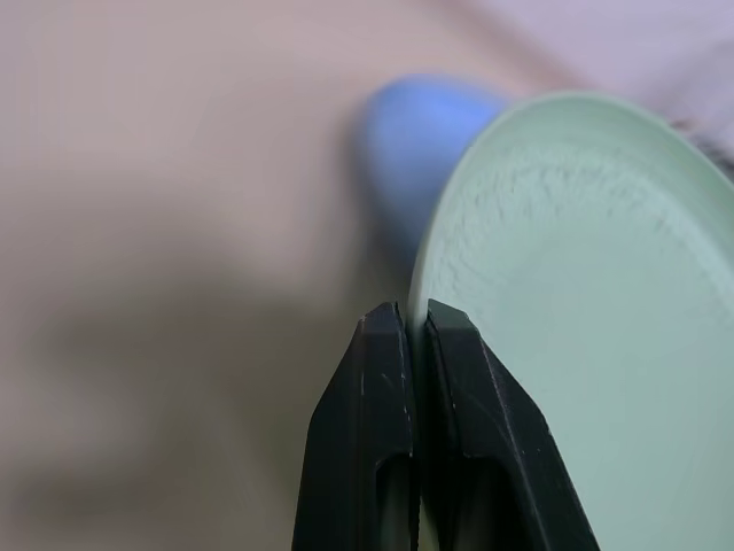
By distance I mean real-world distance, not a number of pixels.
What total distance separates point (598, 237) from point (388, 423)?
0.126 meters

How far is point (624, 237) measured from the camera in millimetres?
164

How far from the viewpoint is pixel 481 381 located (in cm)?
6.9

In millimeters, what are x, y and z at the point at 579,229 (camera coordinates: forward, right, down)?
(152, 72, -16)

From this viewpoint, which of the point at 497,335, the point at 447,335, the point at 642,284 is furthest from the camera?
the point at 642,284

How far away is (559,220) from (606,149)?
4.1 cm

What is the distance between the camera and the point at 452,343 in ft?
0.247

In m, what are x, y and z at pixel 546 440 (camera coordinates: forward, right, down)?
(0.064, 0.025, 0.023)

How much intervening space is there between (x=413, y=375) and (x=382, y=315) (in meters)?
0.013

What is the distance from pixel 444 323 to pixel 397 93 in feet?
0.626

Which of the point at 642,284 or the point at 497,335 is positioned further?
the point at 642,284

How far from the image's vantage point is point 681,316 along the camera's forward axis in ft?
0.568

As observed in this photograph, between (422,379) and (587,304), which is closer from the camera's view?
(422,379)

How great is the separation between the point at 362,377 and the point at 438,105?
216 millimetres

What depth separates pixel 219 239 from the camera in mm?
149

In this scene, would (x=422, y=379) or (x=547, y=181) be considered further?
(x=547, y=181)

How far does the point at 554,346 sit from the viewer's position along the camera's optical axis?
0.439ft

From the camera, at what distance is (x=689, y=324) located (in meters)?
0.174

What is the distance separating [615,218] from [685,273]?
4.5cm

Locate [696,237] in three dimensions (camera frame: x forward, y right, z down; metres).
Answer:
(0.183, 0.135, -0.017)

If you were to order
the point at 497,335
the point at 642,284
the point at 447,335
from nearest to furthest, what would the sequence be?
the point at 447,335 → the point at 497,335 → the point at 642,284

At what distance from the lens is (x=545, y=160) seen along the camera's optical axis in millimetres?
150

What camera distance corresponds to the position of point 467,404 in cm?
6.6
